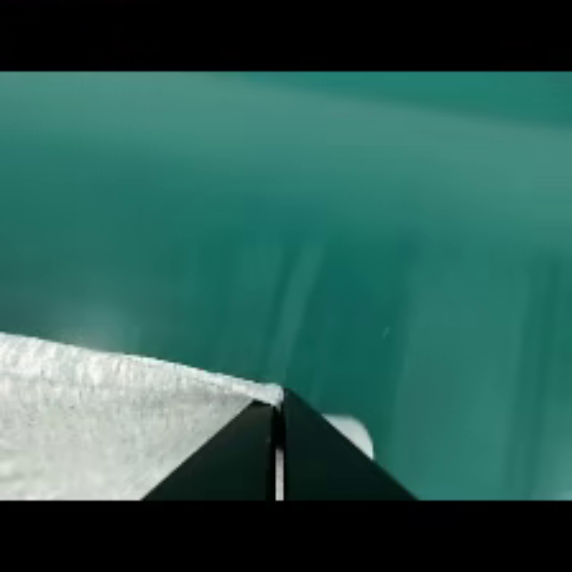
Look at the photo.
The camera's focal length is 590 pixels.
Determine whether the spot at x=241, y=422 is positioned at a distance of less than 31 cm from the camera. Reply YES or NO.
YES.

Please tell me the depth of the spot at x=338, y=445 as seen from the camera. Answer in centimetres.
13 cm.

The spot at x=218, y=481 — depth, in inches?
4 in.

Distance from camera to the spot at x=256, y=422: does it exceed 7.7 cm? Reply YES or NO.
YES.

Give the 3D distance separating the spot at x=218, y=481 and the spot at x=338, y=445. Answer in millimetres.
29 mm.

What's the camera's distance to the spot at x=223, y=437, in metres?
0.13 m.

